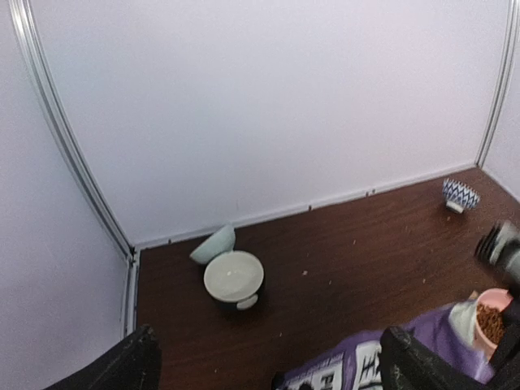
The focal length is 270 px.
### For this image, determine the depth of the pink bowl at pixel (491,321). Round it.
Approximately 35 centimeters.

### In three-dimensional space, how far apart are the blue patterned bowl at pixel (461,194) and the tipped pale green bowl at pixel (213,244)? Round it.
Approximately 59 centimeters.

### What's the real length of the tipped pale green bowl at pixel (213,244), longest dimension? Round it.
Approximately 10 centimeters.

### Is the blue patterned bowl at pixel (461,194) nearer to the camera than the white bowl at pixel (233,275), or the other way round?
The white bowl.

